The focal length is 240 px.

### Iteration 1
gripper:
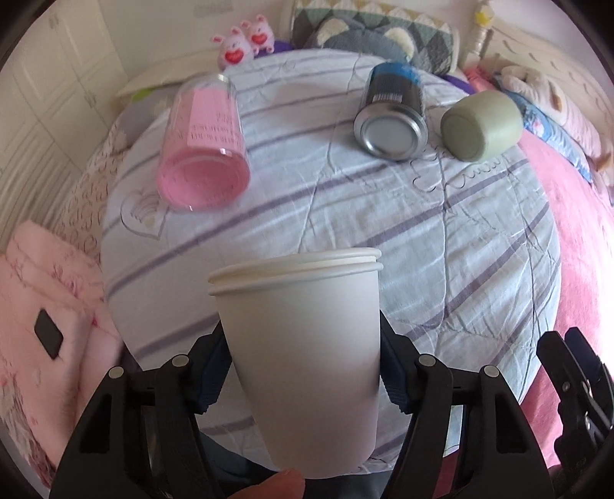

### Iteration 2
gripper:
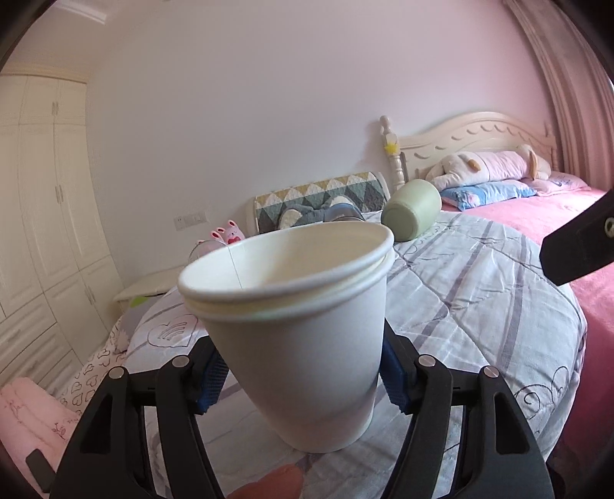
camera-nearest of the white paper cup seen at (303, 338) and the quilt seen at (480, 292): the white paper cup
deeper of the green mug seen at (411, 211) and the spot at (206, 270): the green mug seen at (411, 211)
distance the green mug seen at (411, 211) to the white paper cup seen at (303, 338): 28.3 cm
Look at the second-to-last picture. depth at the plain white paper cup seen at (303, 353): 7.3 cm
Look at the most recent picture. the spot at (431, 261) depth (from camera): 22.7 cm
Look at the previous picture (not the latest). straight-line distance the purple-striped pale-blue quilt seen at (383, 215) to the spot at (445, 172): 9.2 cm
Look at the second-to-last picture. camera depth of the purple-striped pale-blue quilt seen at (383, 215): 16.7 cm
